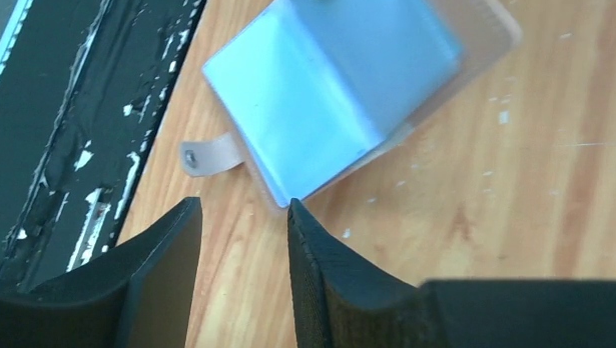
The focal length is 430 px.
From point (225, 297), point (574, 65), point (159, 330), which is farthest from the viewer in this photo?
point (574, 65)

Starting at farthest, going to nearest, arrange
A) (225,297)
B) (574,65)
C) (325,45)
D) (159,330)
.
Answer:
(574,65) → (225,297) → (325,45) → (159,330)

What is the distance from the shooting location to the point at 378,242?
0.906 ft

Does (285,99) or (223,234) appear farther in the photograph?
(223,234)

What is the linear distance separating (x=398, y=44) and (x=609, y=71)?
0.658ft

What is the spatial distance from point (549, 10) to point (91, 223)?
0.334 meters

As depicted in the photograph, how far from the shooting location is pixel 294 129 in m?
0.218

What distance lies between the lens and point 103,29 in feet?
0.933

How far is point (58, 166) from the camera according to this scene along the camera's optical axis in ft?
0.890

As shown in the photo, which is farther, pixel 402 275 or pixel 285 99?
pixel 402 275

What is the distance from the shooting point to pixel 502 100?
0.291 metres

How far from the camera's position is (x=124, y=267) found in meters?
0.083

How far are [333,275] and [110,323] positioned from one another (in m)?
0.041

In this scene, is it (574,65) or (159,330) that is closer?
(159,330)

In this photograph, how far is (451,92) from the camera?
16.6 cm

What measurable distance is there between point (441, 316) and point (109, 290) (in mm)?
54

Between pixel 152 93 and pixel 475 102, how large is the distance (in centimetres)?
21.3

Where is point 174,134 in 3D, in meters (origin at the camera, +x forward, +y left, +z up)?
(0.278, 0.089, 0.026)

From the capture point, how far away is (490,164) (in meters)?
0.285

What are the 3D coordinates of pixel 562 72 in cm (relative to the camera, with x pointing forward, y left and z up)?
(29.5, -16.3, 6.6)

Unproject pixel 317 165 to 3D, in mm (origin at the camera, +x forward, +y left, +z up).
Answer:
(214, -4, 4)

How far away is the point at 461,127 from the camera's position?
28.7cm

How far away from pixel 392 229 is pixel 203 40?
17.7cm
